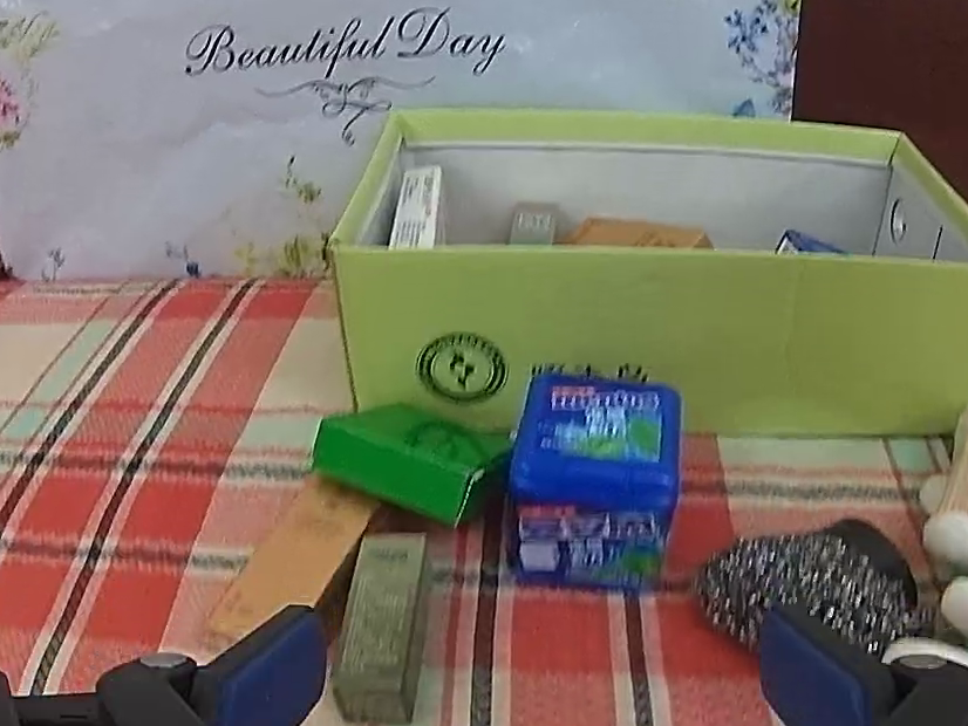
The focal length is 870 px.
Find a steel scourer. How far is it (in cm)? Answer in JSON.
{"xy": [801, 581], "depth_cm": 26.2}
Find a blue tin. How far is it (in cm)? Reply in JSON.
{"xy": [595, 481], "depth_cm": 27.2}
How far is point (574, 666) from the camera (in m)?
0.275
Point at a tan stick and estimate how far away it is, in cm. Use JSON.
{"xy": [297, 563], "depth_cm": 27.8}
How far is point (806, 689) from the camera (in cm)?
11.7
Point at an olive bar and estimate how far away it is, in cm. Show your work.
Pixel: (384, 628)
Opposite edges: (342, 622), (423, 633)
Apparent size = √((423 - 342)² + (633 - 622)²) = 82 px
Actual size ≈ 2.5 cm
Distance from the camera = focal length × actual size / apparent size = 870 × 2.5 / 82 = 26.5 cm
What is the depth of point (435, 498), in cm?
29.0
